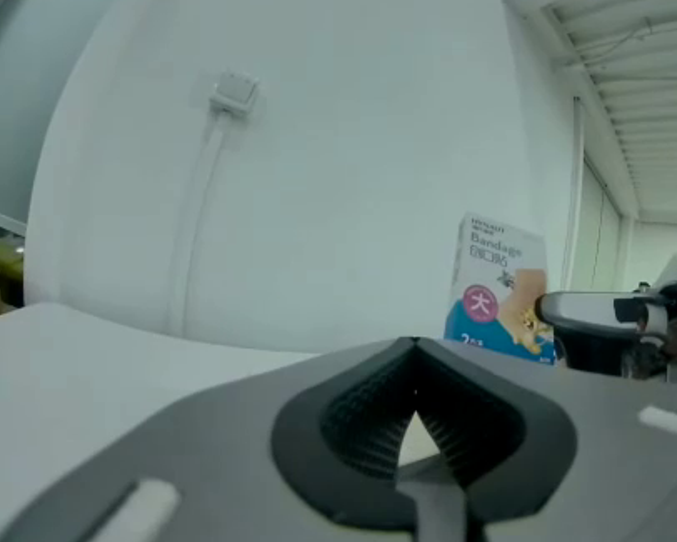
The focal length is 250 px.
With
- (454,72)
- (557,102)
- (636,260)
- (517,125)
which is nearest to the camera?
(454,72)

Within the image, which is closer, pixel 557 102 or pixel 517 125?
pixel 517 125

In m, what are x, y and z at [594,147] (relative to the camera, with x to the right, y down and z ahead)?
(2.498, -1.138, 1.446)

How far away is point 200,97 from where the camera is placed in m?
0.450

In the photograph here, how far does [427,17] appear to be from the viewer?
54.4 centimetres

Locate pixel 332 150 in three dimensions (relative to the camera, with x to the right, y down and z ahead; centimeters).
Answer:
(-2.5, -28.8, 57.5)

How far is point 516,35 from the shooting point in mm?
702

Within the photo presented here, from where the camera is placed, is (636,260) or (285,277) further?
(636,260)

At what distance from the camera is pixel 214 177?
508 mm

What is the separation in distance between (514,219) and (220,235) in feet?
3.555

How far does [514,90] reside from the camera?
30.16 inches

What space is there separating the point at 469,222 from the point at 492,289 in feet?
0.199

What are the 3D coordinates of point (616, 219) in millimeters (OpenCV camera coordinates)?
(4156, -564, 2296)

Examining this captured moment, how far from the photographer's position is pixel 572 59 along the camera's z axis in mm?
787

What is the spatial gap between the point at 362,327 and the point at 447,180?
526mm

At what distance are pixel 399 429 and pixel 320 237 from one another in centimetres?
53.6

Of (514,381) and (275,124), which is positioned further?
(275,124)

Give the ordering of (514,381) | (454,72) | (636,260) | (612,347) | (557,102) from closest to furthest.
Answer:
(514,381) → (612,347) → (454,72) → (557,102) → (636,260)

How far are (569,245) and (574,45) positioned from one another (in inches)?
58.89

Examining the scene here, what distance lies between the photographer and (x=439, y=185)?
2.328 ft

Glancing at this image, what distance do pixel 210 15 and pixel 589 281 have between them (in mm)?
3561

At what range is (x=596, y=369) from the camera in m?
0.146

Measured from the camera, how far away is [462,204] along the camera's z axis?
762 millimetres
